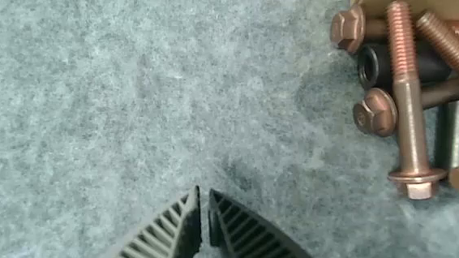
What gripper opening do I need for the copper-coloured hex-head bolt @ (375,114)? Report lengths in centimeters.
1.6 cm.
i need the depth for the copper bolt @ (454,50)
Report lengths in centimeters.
13.1 cm.
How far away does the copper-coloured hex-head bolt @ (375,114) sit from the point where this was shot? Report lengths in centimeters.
13.0 cm.
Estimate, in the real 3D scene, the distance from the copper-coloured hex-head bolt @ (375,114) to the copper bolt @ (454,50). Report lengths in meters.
0.037 m.
